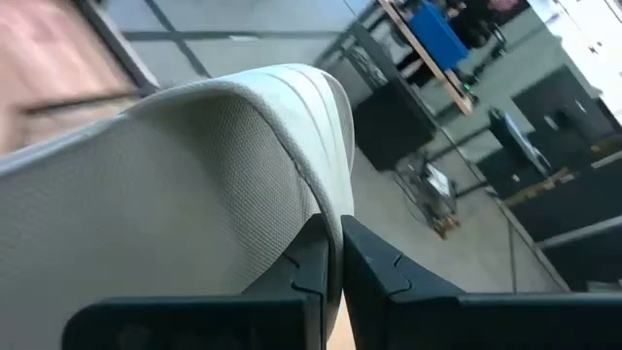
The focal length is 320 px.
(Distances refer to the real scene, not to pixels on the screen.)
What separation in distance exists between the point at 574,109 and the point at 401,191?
1.503 metres

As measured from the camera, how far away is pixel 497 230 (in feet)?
13.669

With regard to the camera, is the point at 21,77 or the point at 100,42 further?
the point at 100,42

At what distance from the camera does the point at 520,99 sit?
8.782 feet

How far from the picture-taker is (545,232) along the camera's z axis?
441.4cm

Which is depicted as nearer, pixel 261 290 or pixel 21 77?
pixel 261 290

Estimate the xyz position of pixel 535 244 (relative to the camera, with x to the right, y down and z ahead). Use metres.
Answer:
(3.250, 1.013, 4.537)

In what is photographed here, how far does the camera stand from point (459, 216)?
11.265 feet

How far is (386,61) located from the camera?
2678 millimetres

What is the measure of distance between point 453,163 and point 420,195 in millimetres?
1127

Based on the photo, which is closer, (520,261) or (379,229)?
(379,229)

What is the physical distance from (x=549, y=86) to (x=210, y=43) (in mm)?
2676

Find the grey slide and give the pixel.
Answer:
[195, 194]

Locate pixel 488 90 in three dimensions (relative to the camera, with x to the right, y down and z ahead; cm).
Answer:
(216.6, -102.0, 382.8)

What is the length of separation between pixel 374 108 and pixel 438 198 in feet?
4.068

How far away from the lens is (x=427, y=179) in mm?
3215

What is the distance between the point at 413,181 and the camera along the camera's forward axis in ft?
10.581

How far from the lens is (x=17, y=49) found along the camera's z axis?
1.439ft
